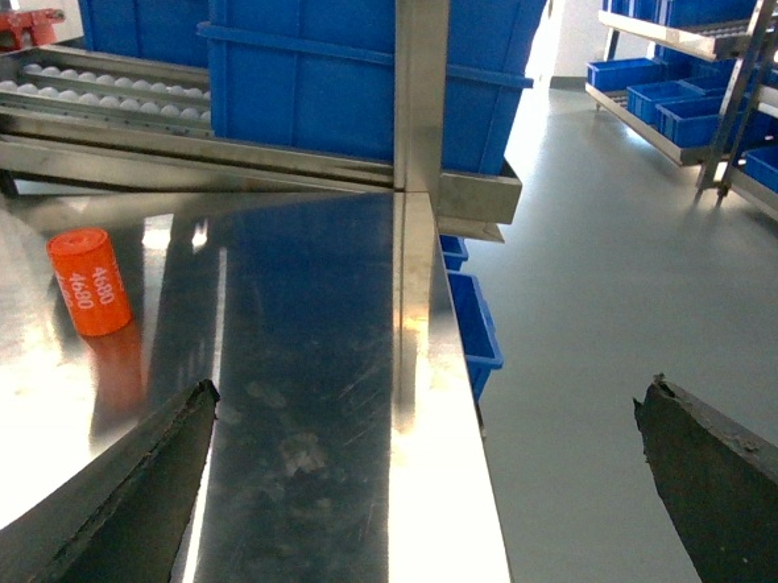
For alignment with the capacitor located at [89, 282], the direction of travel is left.
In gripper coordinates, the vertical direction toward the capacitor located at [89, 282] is down.
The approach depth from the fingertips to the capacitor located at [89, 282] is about 29.4 centimetres.
